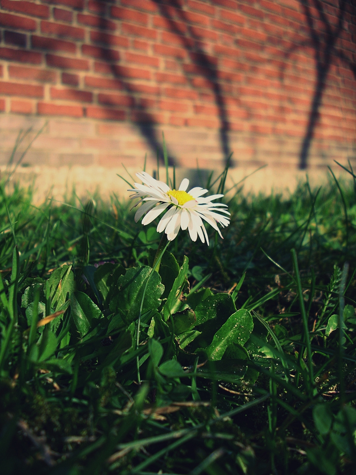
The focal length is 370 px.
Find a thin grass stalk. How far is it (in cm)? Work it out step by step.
Position in the image: (303, 320)
Endpoints: (294, 249), (310, 390)
Size in pixels = sqrt((310 - 294)**2 + (390 - 249)**2) = 142 px
Actual size ~ 3.1 cm
Depth = focal length * actual size / size in pixels = 370 * 3.1 / 142 = 8.1 cm
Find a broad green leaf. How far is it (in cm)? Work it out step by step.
Position in the image: (176, 291)
Endpoints: (165, 320), (187, 257)
Size in pixels = sqrt((187 - 165)**2 + (320 - 257)**2) = 67 px
Actual size ~ 1.8 cm
Depth = focal length * actual size / size in pixels = 370 * 1.8 / 67 = 9.9 cm
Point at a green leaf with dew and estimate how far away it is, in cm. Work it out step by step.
Position in the image: (136, 293)
Endpoints: (118, 314), (155, 272)
Size in pixels = sqrt((155 - 118)**2 + (314 - 272)**2) = 56 px
Actual size ~ 1.5 cm
Depth = focal length * actual size / size in pixels = 370 * 1.5 / 56 = 9.9 cm
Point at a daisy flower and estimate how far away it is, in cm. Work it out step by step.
Position in the image: (178, 207)
Endpoints: (128, 190), (228, 224)
Size in pixels = sqrt((228 - 128)**2 + (224 - 190)**2) = 106 px
Actual size ~ 2.7 cm
Depth = focal length * actual size / size in pixels = 370 * 2.7 / 106 = 9.4 cm
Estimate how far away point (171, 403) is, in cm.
7.7
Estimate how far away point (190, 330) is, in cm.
10.0
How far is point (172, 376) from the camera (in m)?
0.08
